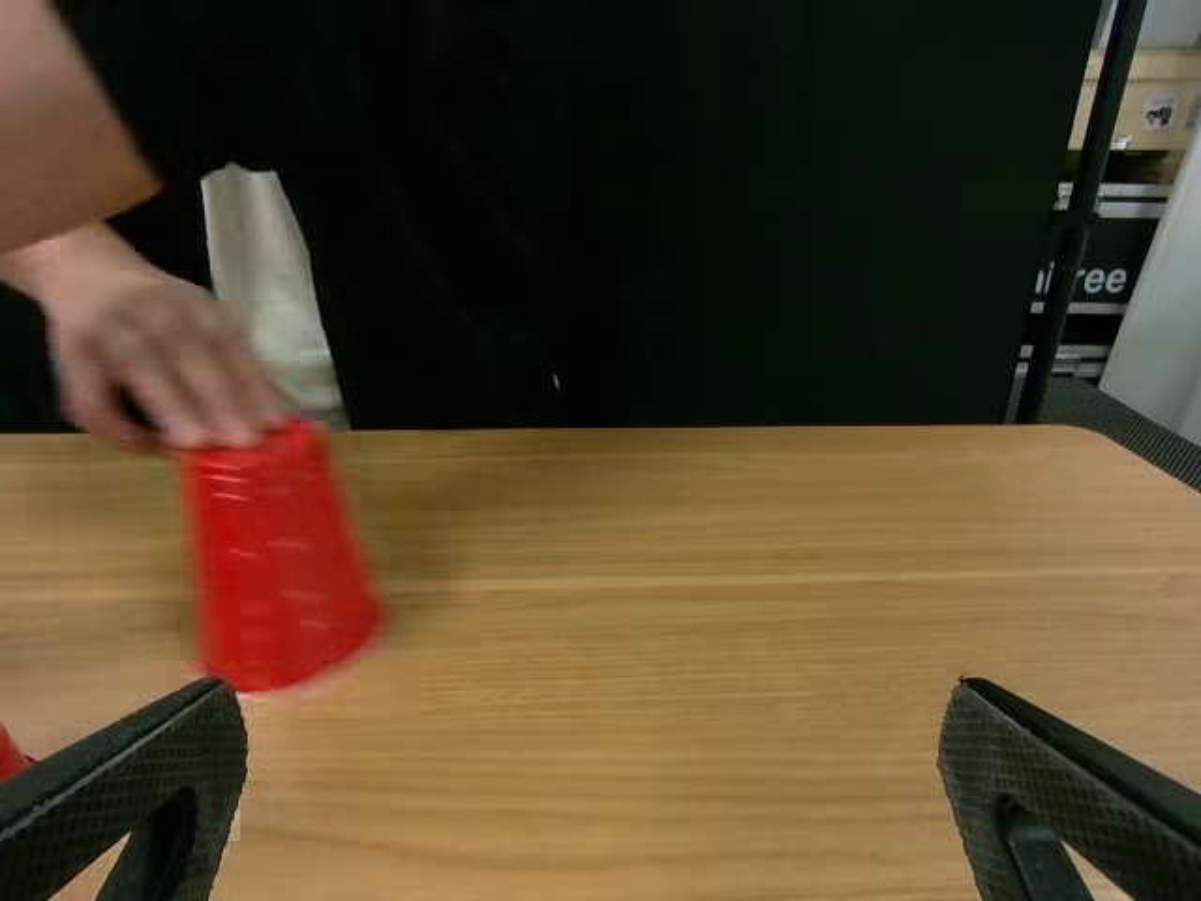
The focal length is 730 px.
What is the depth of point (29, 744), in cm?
32.0
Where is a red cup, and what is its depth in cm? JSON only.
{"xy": [289, 605], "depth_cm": 34.8}
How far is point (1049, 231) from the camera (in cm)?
85.0
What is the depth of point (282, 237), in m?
0.618
